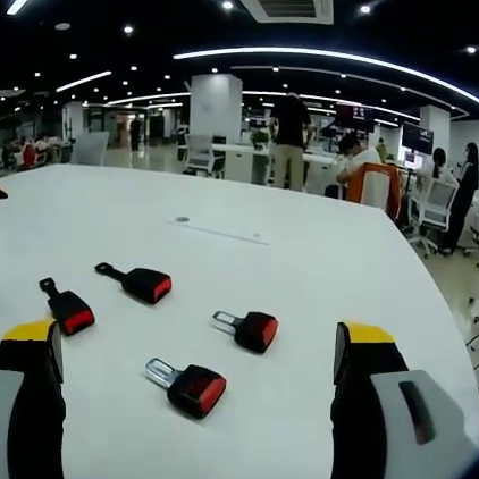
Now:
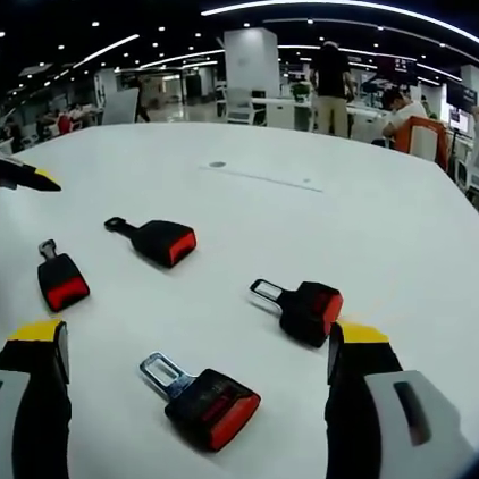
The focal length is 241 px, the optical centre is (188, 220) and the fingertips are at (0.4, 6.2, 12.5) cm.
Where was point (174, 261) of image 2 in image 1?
[156, 299]
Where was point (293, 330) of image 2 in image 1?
[243, 343]
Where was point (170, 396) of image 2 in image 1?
[166, 384]
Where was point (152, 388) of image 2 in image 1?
[153, 383]
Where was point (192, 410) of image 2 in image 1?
[184, 390]
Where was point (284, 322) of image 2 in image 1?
[237, 338]
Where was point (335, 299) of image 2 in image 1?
[271, 322]
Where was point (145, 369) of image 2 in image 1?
[149, 368]
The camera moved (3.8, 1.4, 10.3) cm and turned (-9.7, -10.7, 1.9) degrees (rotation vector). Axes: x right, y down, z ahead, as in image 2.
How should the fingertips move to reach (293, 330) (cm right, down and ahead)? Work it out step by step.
In image 1: (243, 343)
Lens distortion: too large to triangulate
Estimated depth ≈ 17.5 cm
Right of the camera ≈ 8.9 cm
Down from the camera ≈ 9.4 cm
Offset = (right, down, depth) − fingertips = (8.9, 9.4, 17.5) − (0.4, 6.2, 12.5) = (8.5, 3.2, 5.0) cm
Is that point where the fingertips would close? no
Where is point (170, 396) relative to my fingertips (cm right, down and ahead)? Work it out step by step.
In image 1: (166, 384)
Lens distortion: too large to triangulate
Estimated depth ≈ 13.4 cm
Right of the camera ≈ -1.2 cm
Down from the camera ≈ 12.2 cm
Offset = (right, down, depth) − fingertips = (-1.2, 12.2, 13.4) − (0.4, 6.2, 12.5) = (-1.6, 6.0, 0.9) cm
Is that point where the fingertips would close? no
